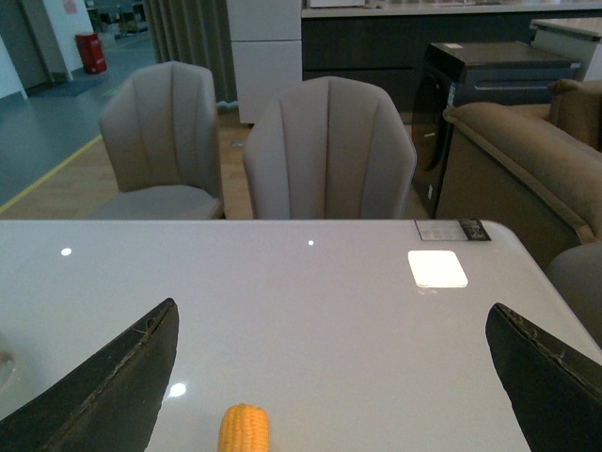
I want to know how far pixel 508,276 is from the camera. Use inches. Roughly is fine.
26

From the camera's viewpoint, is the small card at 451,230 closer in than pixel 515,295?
no

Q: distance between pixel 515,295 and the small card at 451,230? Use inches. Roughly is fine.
8

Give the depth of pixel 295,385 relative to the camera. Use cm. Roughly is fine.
48

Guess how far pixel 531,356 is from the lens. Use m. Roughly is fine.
0.08

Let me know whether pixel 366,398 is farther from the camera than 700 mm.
no

